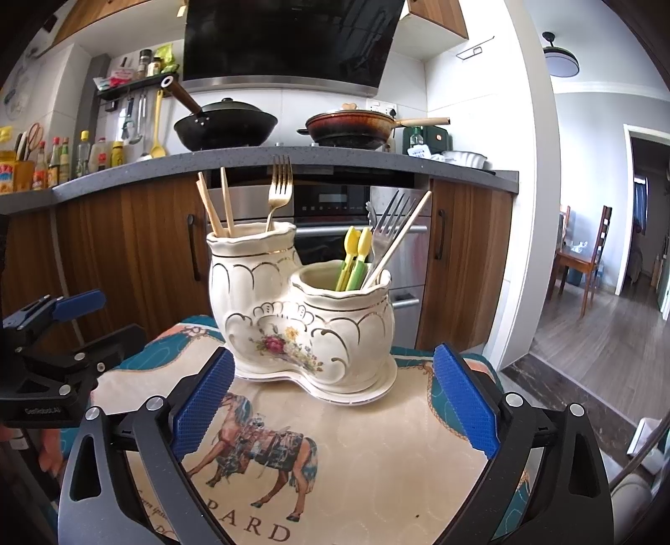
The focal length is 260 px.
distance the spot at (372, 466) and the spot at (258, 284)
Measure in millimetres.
Approx. 167 millimetres
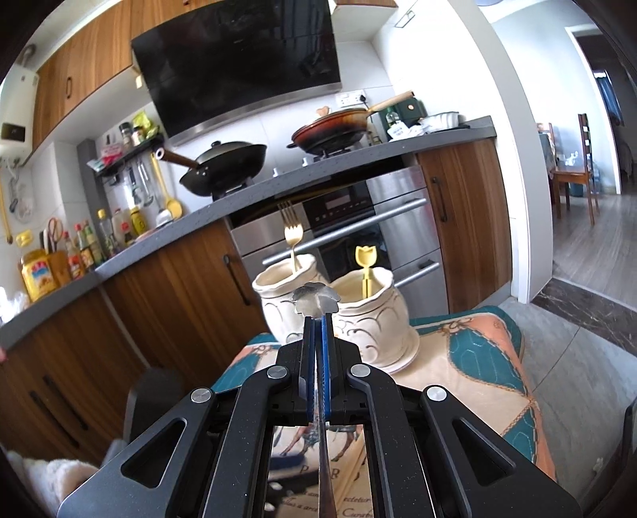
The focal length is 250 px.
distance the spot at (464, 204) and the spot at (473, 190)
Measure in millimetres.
Approx. 76 millimetres
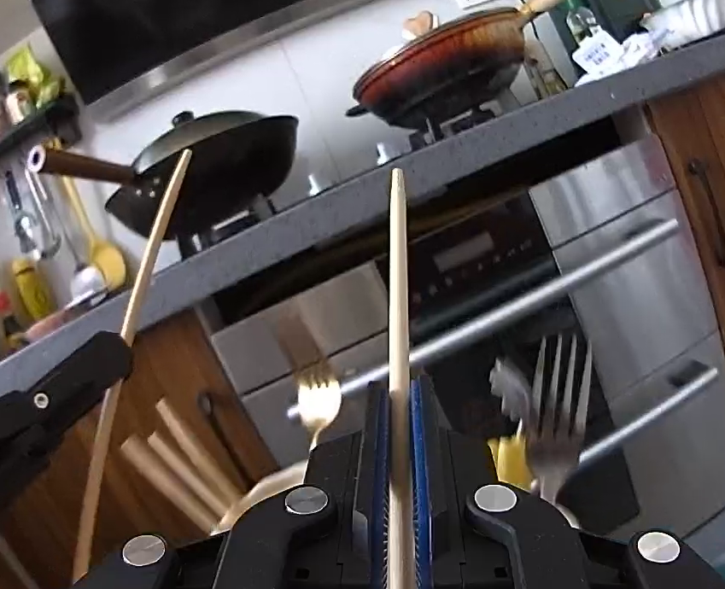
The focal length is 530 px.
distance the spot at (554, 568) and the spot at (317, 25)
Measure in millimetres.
Approx. 1187 millimetres
